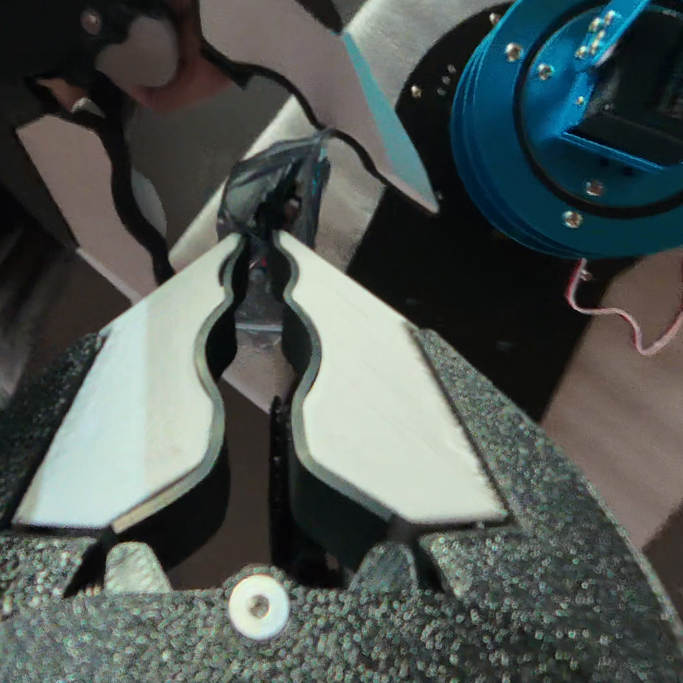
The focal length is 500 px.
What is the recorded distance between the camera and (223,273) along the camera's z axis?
0.358ft

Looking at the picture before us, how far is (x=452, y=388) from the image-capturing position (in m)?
0.09

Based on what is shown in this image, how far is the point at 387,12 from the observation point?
0.873 ft

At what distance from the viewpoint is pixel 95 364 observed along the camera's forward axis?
83 mm

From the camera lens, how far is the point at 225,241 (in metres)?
0.12

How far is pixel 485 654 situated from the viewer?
0.05 meters

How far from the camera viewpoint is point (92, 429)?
0.07 m

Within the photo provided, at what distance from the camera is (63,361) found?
83mm

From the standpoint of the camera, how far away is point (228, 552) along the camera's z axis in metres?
0.30
